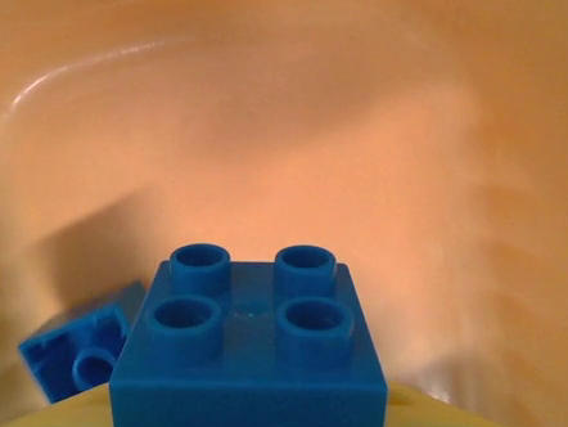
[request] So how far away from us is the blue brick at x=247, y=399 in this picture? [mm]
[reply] 54 mm.
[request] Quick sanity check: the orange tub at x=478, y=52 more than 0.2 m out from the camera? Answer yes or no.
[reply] No.
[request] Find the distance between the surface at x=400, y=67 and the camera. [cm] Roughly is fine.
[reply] 13 cm.
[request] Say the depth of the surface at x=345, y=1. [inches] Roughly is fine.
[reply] 5 in.
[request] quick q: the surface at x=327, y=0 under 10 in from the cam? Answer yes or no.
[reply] Yes.
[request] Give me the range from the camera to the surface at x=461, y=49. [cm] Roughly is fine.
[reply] 13 cm.
